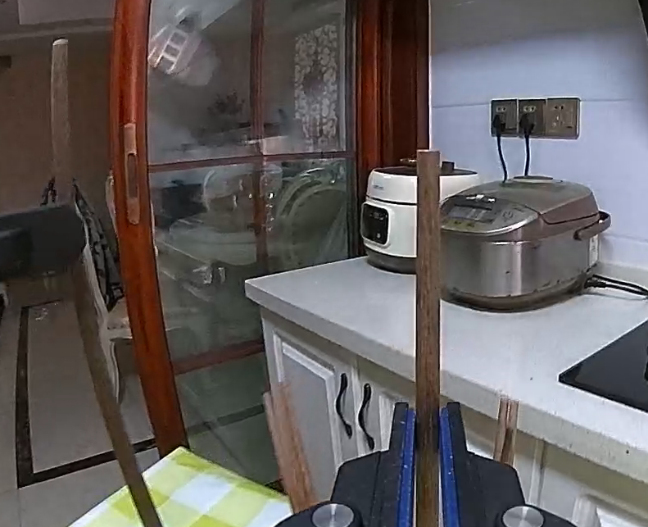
| pixel <100, 234> depth | 225 cm |
| real distance pixel <100, 234> to pixel <214, 383> | 128 cm |
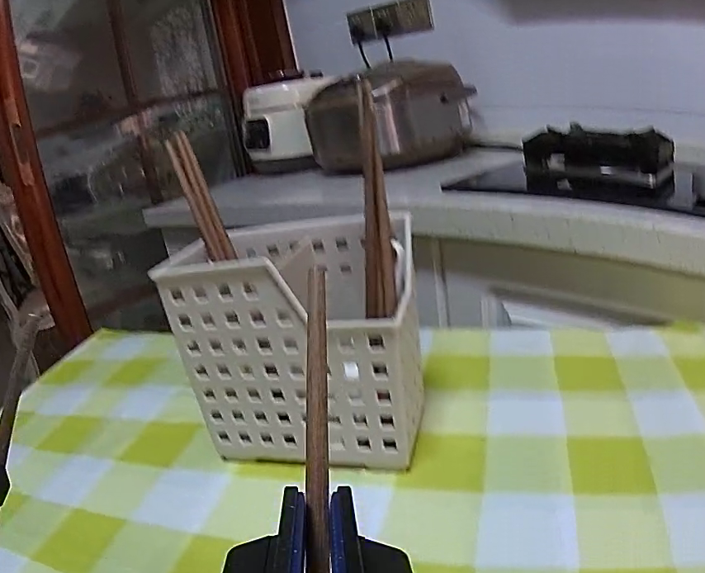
| pixel <281, 182> depth | 108 cm |
| real distance pixel <495, 274> to pixel <445, 90> | 51 cm |
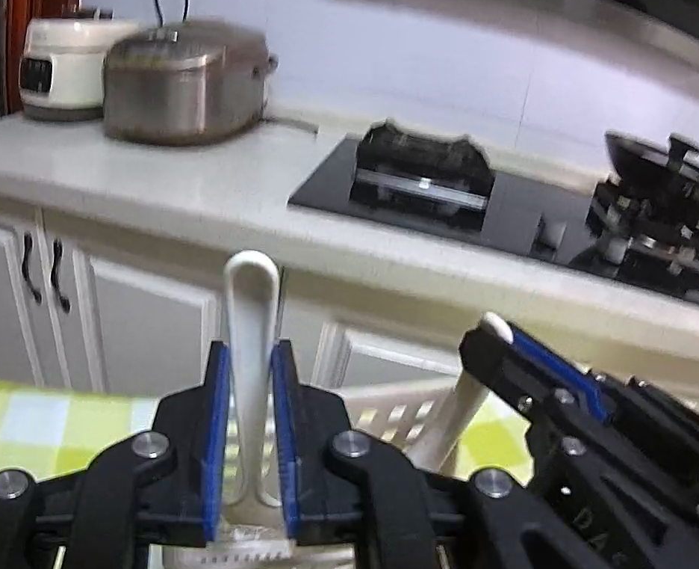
| pixel <45, 286> depth | 63 cm |
| real distance pixel <574, 276> to pixel <582, 220> | 25 cm |
